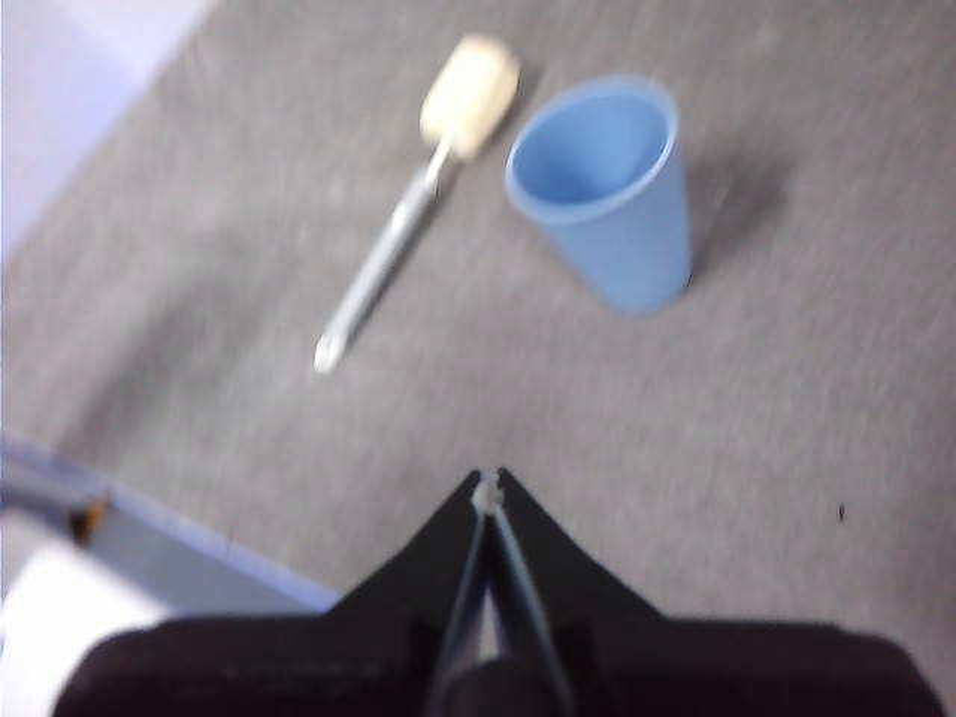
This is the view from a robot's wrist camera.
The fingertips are 209mm off the table.
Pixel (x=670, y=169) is 99mm above the table.
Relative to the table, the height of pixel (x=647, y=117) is 94mm.
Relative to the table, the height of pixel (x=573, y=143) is 87mm.
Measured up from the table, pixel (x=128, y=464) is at 0mm.
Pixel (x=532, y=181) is 96mm above the table.
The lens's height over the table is 325mm.
